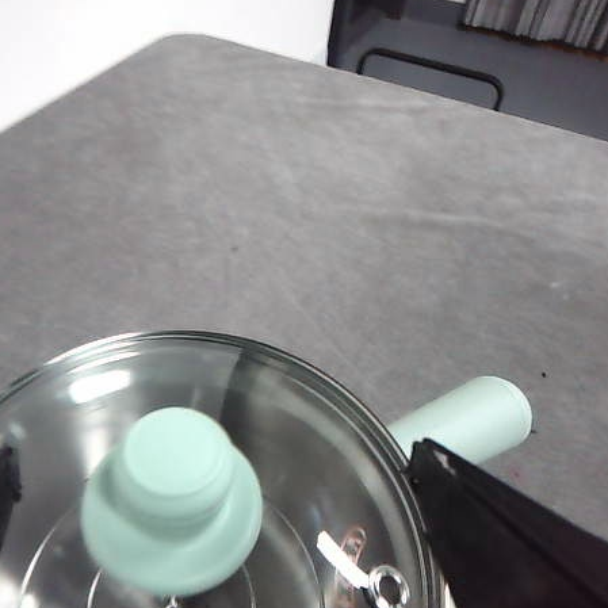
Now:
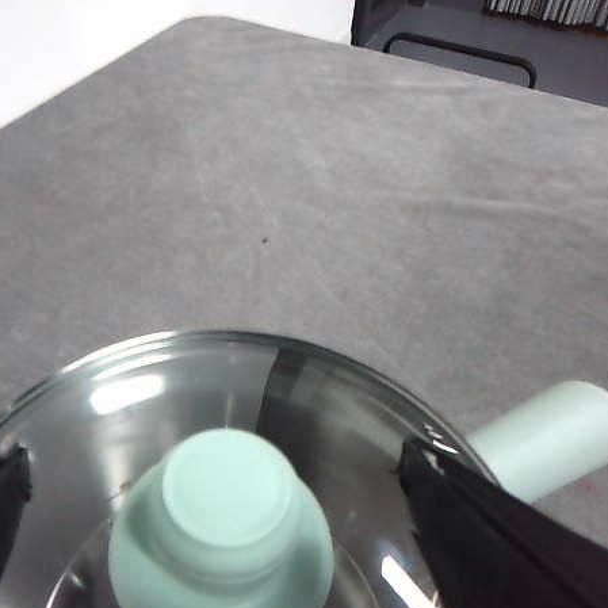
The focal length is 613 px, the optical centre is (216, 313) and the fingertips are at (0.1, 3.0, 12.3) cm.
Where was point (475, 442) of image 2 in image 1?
[399, 427]
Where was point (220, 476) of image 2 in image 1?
[170, 443]
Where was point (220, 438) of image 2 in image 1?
[169, 413]
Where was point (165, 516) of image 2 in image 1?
[126, 475]
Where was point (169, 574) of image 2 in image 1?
[130, 522]
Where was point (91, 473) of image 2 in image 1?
[70, 454]
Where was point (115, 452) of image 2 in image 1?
[91, 436]
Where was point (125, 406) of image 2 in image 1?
[100, 396]
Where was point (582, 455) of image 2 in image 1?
[489, 438]
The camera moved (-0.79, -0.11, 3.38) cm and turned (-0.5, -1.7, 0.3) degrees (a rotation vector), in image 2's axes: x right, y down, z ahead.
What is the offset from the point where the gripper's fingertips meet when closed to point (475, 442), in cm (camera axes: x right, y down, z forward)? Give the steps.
Same point in image 1: (399, 427)
Lens distortion: small
With the camera's turn undone = (399, 427) rotated by (0.5, 1.7, -0.3) degrees = (419, 422)
Parallax in x = 419 − 475 = -56 px
Pixels from centre = 419 − 216 = 203 px
Depth = (focal length × move right − pixels from centre × move ahead) ÷ parallax = (613 × (-0.79) − 203 × 3.38) ÷ (-56) = (-484.27 − 686.14) ÷ (-56) = -1170.41 ÷ (-56) = 20.9 cm
Right of the camera = (x − centre x) × depth ÷ focal length = (475 − 216) × 20.9 ÷ 613 = 8.8 cm
Down from the camera = (y − centre y) × depth ÷ focal length = (442 − 313) × 20.9 ÷ 613 = 4.4 cm
From the fingertips = (right, down, depth) − fingertips = (8.8, 4.4, 20.9) − (0.1, 3.0, 12.3) = (8.7, 1.4, 8.6) cm
Would the fingertips close on that exact spot? no
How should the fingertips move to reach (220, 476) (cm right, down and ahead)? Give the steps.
Same point in image 1: (170, 443)
Lens distortion: small
With the camera's turn undone = (170, 443) rotated by (0.5, 1.7, -0.3) degrees = (189, 437)
Parallax in y = 437 − 476 = -39 px
Pixels from centre = 437 − 313 = 124 px
Depth = (focal length × move down − pixels from centre × move ahead) ÷ parallax = (613 × (-0.11) − 124 × 3.38) ÷ (-39) = (-67.43 − 419.12) ÷ (-39) = -486.55 ÷ (-39) = 12.5 cm
Right of the camera = (x − centre x) × depth ÷ focal length = (220 − 216) × 12.5 ÷ 613 = 0.1 cm
Down from the camera = (y − centre y) × depth ÷ focal length = (476 − 313) × 12.5 ÷ 613 = 3.3 cm
From the fingertips = (right, down, depth) − fingertips = (0.1, 3.3, 12.5) − (0.1, 3.0, 12.3) = (0.0, 0.3, 0.2) cm
Would the fingertips close on that exact spot? yes
